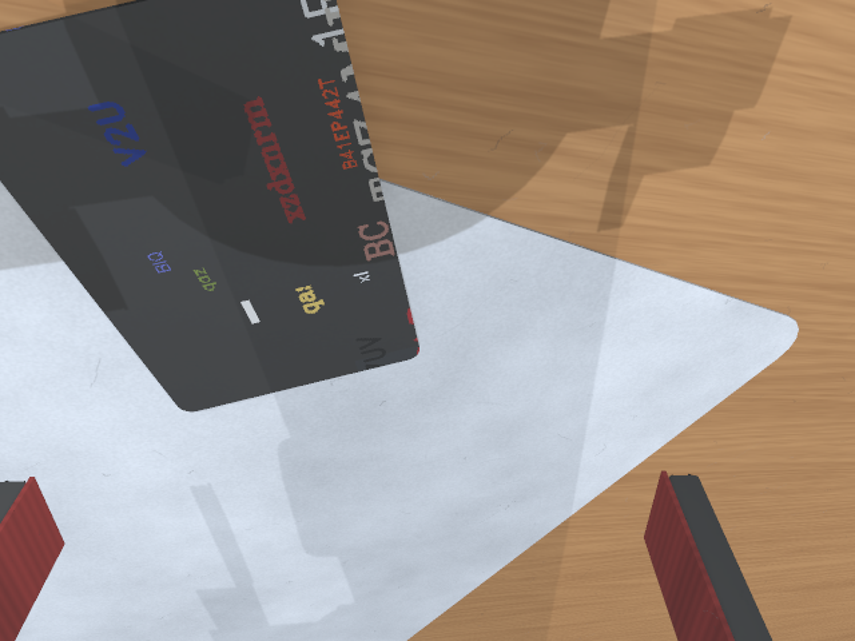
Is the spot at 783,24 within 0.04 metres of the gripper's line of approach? no
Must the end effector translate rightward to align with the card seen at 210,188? no
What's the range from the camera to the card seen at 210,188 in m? 0.109
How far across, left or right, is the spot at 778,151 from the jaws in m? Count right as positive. 0.077
